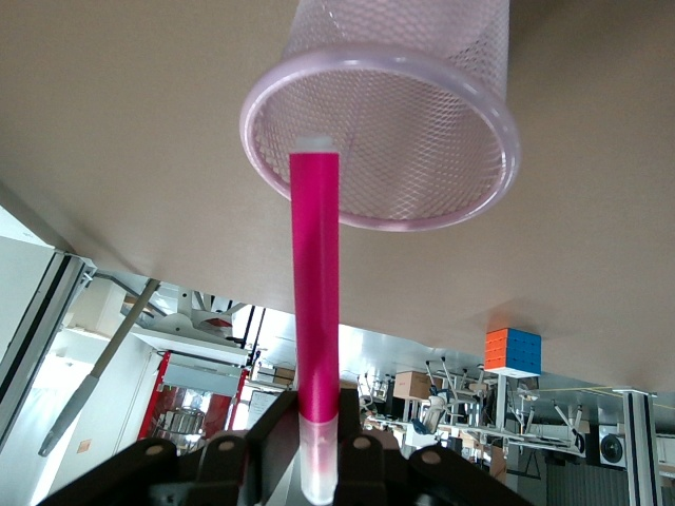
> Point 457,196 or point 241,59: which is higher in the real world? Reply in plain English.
It's point 457,196.
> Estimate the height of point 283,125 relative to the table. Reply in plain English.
Its height is 0.075 metres.
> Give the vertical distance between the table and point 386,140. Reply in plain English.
It's 0.060 metres up.
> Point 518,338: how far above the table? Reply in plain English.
It's 0.018 metres up.
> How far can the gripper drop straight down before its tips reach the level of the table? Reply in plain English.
The drop is 0.172 metres.
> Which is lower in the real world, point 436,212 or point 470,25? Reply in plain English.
It's point 470,25.
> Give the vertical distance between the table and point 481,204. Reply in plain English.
It's 0.090 metres up.
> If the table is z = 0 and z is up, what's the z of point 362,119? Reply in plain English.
It's 0.055 metres up.
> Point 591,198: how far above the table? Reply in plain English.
Its height is 0.000 metres.
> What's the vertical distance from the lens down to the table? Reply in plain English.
The camera is at 0.173 metres.
